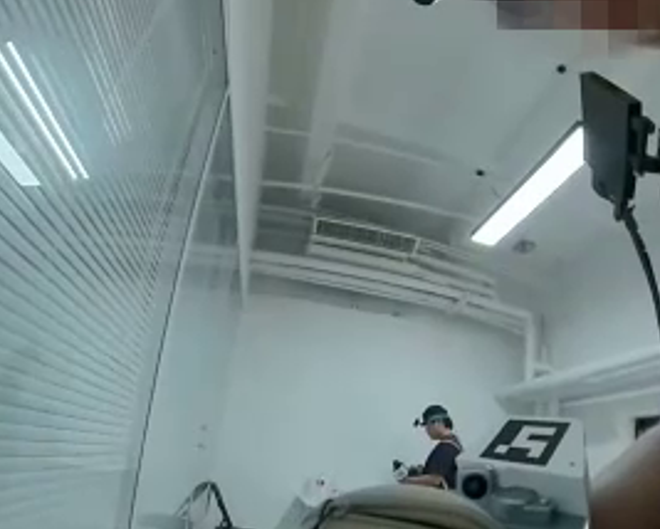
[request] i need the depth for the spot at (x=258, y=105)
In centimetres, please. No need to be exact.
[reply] I'd estimate 227 cm.
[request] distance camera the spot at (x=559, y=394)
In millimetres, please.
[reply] 3016 mm or so.
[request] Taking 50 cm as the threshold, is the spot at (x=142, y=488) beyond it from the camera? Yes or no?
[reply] Yes
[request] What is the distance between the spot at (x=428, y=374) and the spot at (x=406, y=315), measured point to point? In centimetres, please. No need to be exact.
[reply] Looks like 59 cm.
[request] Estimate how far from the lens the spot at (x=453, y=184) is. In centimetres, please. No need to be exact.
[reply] Maybe 311 cm.
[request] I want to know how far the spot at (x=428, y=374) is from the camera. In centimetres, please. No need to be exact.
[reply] Its depth is about 341 cm.
